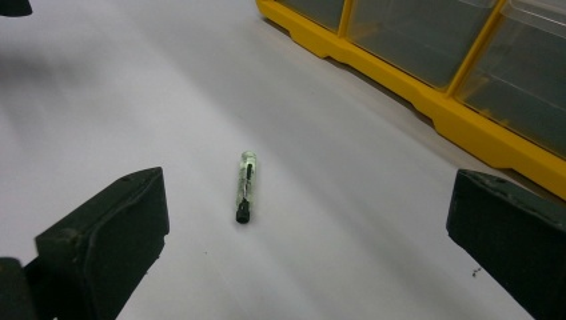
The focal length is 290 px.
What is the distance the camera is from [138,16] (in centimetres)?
35.5

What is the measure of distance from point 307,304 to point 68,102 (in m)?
0.240

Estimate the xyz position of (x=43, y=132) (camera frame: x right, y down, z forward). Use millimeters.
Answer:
(-174, -20, 209)

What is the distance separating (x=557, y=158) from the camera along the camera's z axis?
19.0 cm

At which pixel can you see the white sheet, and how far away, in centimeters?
(134, 94), 24.9 centimeters

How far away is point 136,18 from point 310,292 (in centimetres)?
36.9

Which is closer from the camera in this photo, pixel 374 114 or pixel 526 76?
pixel 526 76

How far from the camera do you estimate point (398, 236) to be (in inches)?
6.81

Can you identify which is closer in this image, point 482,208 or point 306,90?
point 482,208

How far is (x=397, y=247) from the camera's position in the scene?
168mm

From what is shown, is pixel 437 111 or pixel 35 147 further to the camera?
pixel 437 111

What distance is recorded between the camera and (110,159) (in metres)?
0.198

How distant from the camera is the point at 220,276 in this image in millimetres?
150

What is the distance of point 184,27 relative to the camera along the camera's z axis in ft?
1.131

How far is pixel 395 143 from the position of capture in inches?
9.08

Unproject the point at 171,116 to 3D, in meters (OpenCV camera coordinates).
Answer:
(-0.089, -0.034, 0.232)

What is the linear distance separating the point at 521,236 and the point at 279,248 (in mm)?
115

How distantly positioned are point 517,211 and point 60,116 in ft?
0.912

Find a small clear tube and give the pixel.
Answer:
[244,187]
